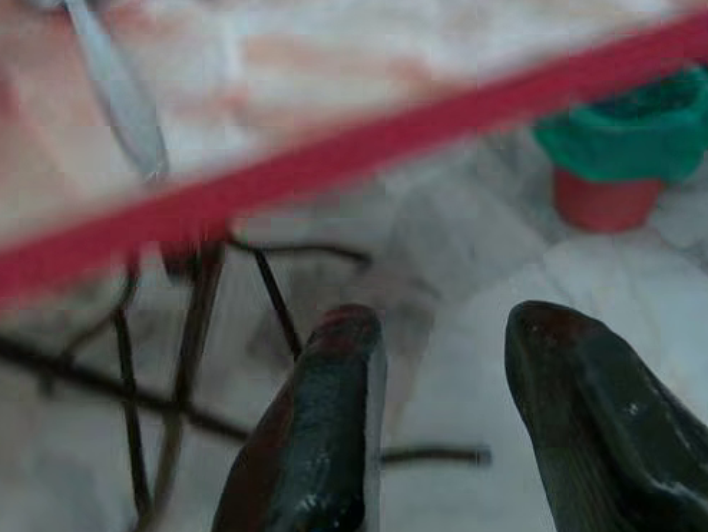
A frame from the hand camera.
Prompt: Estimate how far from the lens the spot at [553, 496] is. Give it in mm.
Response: 78 millimeters

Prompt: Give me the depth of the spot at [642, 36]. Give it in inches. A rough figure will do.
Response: 6 inches

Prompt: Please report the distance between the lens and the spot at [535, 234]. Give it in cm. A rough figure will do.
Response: 114 centimeters

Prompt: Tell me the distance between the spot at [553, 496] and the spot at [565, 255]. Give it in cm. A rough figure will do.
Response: 108 centimeters

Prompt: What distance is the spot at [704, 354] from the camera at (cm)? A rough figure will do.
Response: 88 centimeters

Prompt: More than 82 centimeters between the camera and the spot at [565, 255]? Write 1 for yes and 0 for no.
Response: 1

